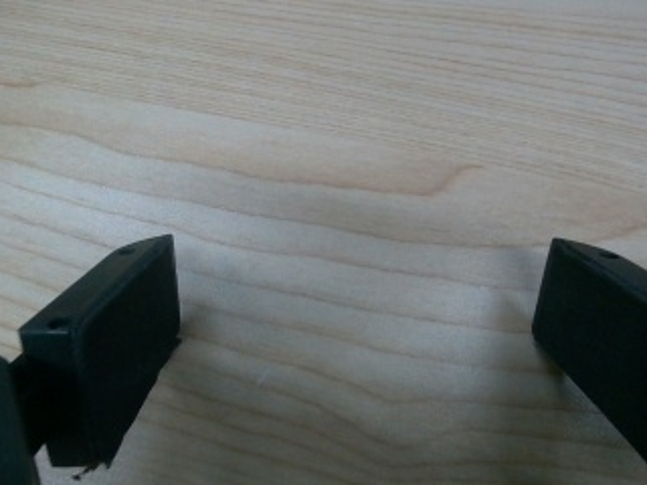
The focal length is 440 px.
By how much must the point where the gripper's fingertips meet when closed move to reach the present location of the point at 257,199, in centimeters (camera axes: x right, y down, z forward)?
(-2.3, -2.0, 0.3)

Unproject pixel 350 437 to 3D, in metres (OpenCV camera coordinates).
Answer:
(0.005, 0.040, 0.089)

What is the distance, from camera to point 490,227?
0.113 m

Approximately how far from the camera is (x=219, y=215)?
0.113 metres

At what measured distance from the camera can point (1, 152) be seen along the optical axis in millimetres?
122

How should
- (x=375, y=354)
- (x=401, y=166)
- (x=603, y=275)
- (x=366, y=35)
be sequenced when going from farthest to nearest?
(x=366, y=35) → (x=401, y=166) → (x=375, y=354) → (x=603, y=275)

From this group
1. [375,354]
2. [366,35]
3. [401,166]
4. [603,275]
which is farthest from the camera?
[366,35]

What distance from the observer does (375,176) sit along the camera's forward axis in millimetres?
120

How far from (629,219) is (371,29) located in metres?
0.098

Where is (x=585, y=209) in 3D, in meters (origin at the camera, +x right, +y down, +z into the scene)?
(0.068, -0.009, 0.116)

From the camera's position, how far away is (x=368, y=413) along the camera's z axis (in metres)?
0.091

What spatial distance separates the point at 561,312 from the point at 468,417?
2.8cm

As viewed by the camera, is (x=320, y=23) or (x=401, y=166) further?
(x=320, y=23)

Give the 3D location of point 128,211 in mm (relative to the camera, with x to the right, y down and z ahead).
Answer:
(-51, -8, 113)

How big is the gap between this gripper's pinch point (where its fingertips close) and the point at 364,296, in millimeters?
11

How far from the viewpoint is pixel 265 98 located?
5.23 inches

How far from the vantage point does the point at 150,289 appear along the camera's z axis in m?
0.077

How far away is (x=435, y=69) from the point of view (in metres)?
0.140

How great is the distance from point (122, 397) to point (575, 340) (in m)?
0.078

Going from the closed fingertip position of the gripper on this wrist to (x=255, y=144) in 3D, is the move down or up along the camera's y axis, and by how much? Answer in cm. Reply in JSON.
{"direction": "up", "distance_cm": 3.6}

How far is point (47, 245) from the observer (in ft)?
0.354

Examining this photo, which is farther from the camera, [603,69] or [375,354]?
[603,69]

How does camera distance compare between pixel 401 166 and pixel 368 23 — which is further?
pixel 368 23

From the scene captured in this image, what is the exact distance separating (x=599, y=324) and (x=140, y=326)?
0.077 metres

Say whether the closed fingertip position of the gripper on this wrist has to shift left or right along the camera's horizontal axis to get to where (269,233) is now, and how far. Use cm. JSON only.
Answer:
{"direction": "left", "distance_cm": 2.0}

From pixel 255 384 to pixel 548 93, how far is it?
120mm
